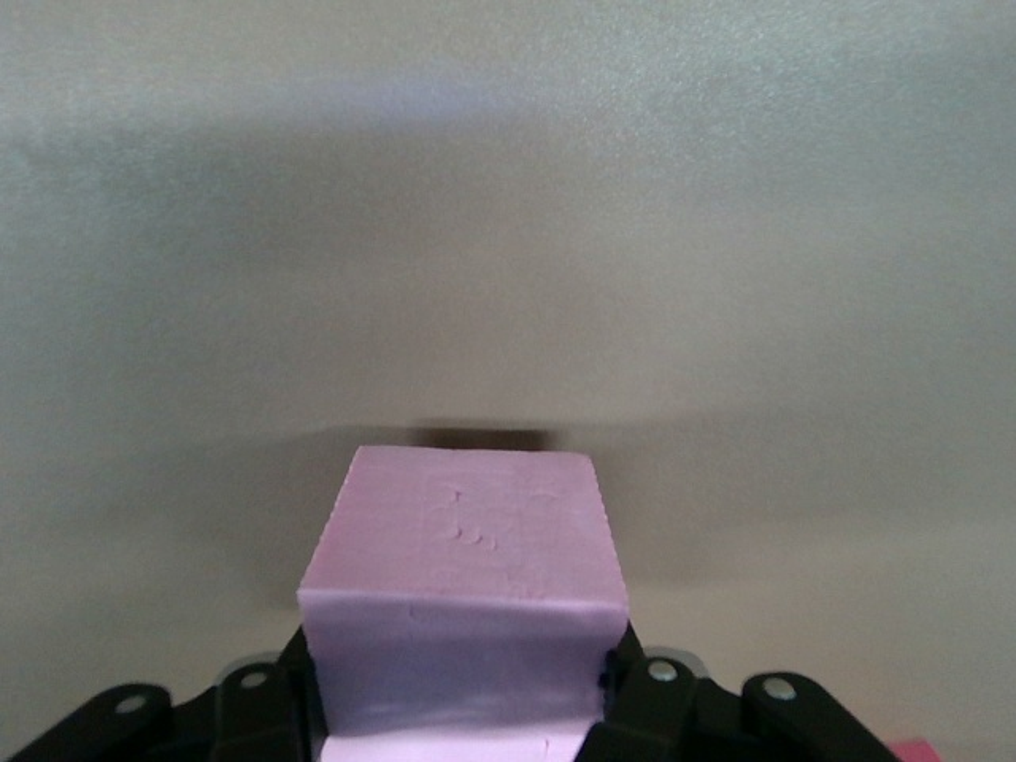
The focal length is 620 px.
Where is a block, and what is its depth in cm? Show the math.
Position in the image: (464, 599)
Opposite edges: (299, 592), (624, 592)
Apparent size = 624 − 299 = 325 px
Physical size ≈ 6.3 cm
Distance from the camera = focal length × physical size / apparent size = 620 × 6.3 / 325 = 12.0 cm
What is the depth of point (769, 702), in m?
0.102
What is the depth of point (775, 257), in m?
0.171
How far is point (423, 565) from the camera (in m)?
0.123
